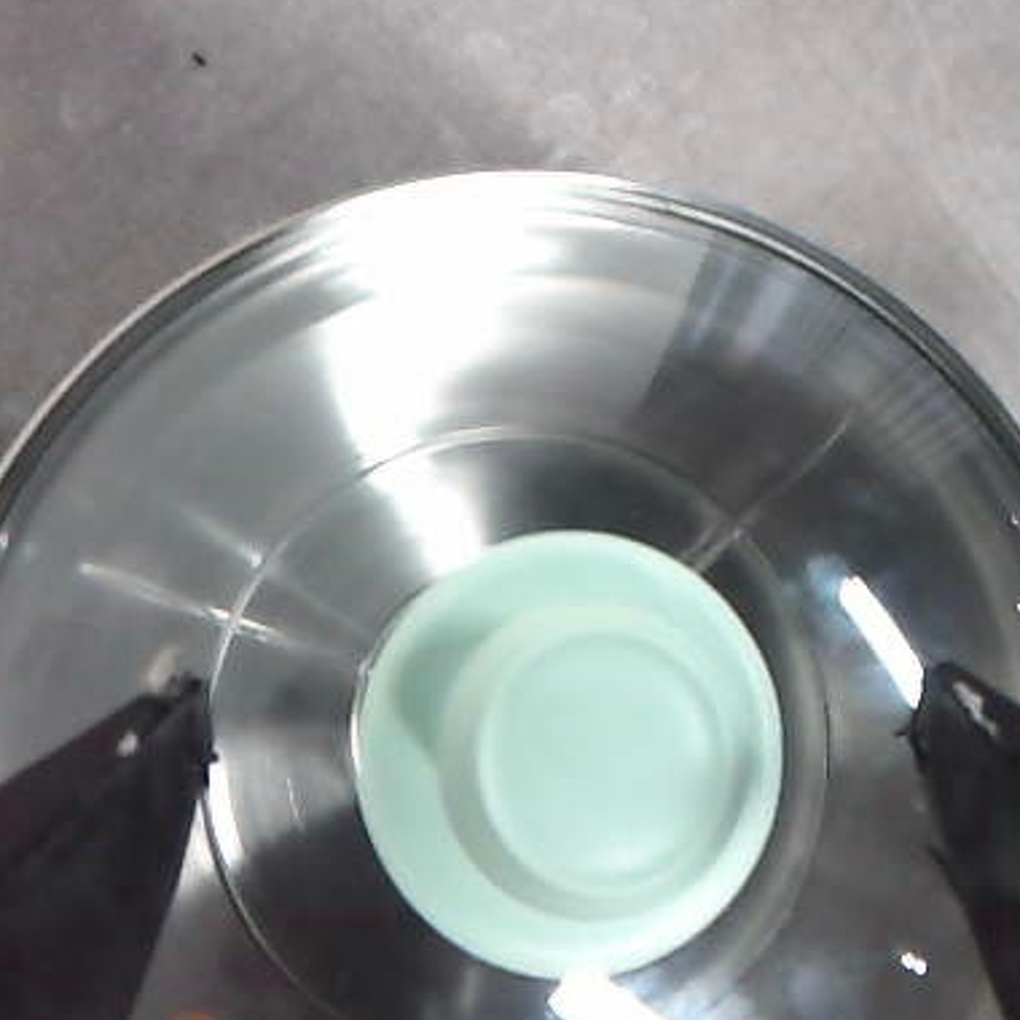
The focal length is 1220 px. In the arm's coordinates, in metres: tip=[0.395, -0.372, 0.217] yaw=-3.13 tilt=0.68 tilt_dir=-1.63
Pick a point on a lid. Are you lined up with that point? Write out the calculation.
Lid: pixel (548, 715)
Going straight down, the gripper lands at: (574, 707)
Error right in the picture ≈ -0.002 m
Error up in the picture ≈ -0.001 m
Picture right, in the arm's axes = (cos(yaw), sin(yaw)) = (cos(-3.13), sin(-3.13)) = (-1.000, -0.012)
Picture up, in the arm's axes = (-sin(yaw), cos(yaw)) = (0.012, -1.000)
Move = error right × picture right + error up × picture up = -0.002 × (-1.000, -0.012) + (-0.001) × (0.012, -1.000) = (0.002, 0.001) m
Target = tip + move = (0.395, -0.372) + (0.002, 0.001) = (0.397, -0.371) m
Length of the move = √(0.002² + 0.001²) = 0.002 m
Lined up (within 0.02 m)? 0.002 < 0.02, so yes
